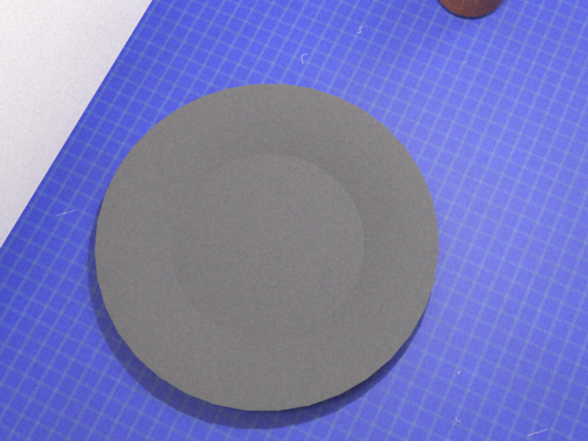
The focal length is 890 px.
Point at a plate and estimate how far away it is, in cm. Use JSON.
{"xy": [267, 247], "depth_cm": 61.5}
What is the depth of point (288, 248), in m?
0.614
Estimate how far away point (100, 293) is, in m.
0.612
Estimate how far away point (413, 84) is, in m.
0.658
